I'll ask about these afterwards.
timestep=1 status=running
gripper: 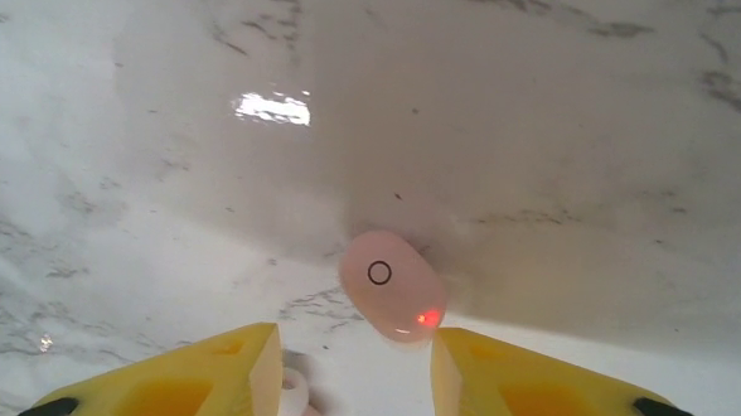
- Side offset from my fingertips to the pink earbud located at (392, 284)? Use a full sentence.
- The sideways correction needed to align the end effector with the pink earbud located at (392, 284) is 0.006m to the right.
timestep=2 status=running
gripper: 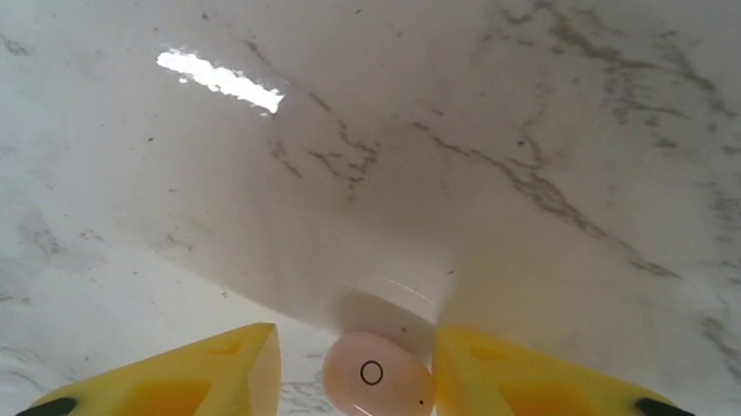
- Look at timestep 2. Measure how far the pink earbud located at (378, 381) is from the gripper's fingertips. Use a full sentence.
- The gap from the gripper tips to the pink earbud located at (378, 381) is around 0.008m.
